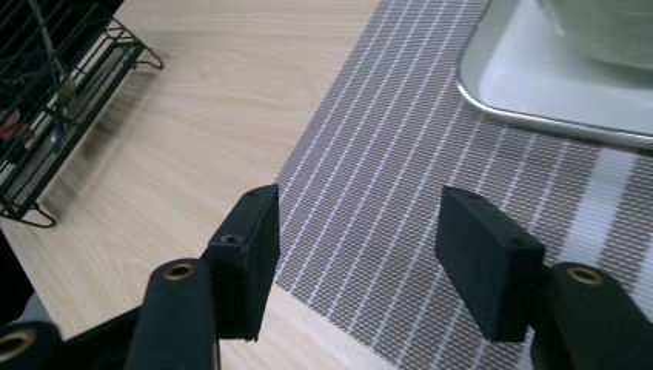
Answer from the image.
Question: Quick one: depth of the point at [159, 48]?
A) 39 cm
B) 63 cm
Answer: A)

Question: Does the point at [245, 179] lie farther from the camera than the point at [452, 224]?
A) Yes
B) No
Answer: A)

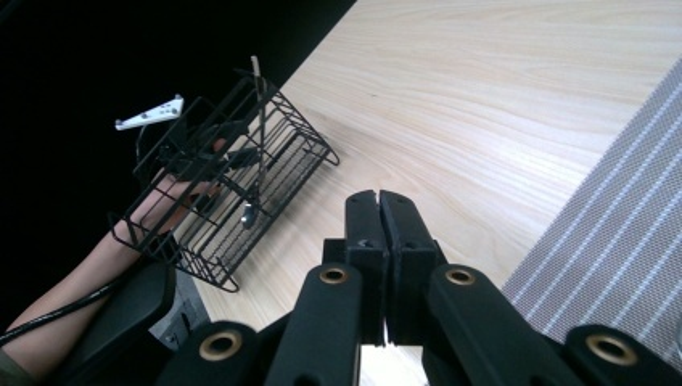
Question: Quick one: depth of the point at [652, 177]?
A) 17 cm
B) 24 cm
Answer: B)

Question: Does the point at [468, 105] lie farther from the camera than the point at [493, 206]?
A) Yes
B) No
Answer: A)

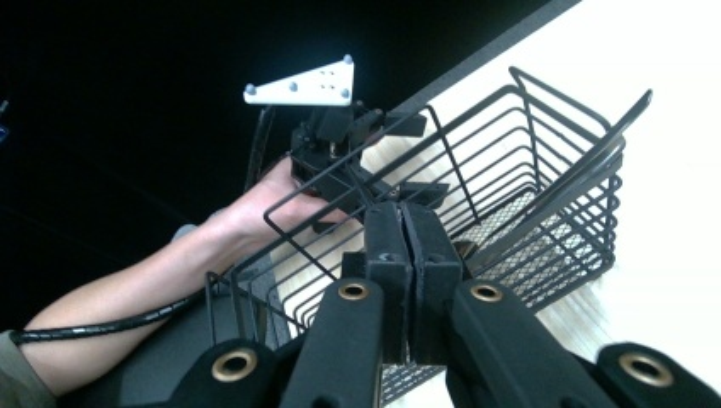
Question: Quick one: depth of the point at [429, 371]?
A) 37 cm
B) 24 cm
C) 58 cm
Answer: B)

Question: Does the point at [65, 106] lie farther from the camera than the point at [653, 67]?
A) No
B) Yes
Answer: B)

